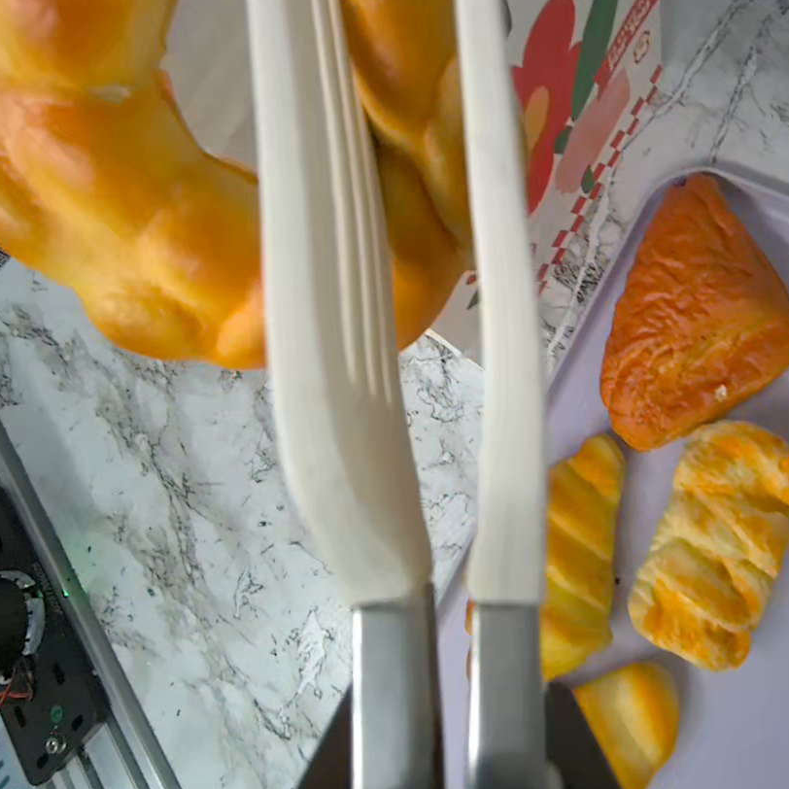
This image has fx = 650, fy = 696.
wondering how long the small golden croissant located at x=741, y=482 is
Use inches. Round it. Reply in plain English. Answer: Lengthwise, the small golden croissant located at x=741, y=482 comes in at around 4 in.
